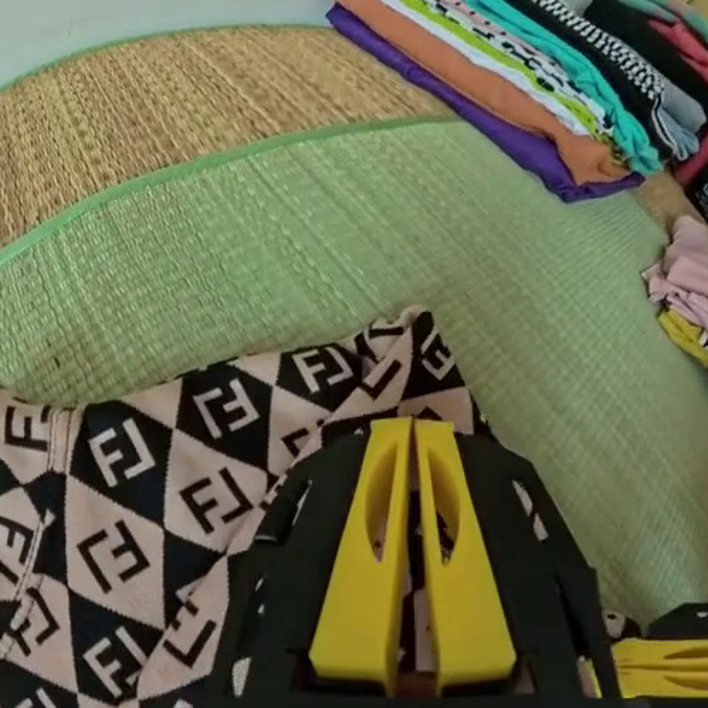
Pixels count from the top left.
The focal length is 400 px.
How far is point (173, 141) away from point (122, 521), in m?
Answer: About 0.295 m
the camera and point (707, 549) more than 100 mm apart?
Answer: Yes
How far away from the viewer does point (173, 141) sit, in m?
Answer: About 0.303 m
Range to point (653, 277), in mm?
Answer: About 407 mm
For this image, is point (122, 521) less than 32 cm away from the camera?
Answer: Yes
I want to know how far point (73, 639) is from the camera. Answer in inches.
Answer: About 4.8 in
